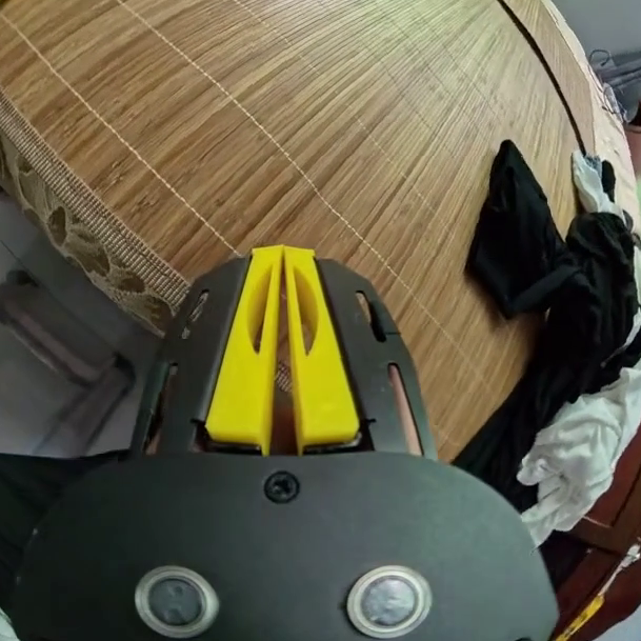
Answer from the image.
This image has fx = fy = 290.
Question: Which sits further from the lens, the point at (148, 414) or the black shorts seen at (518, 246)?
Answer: The black shorts seen at (518, 246)

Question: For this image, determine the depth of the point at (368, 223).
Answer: Approximately 203 mm

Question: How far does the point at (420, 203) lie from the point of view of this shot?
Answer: Approximately 225 mm

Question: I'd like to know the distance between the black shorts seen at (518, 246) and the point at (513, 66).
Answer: Approximately 354 mm

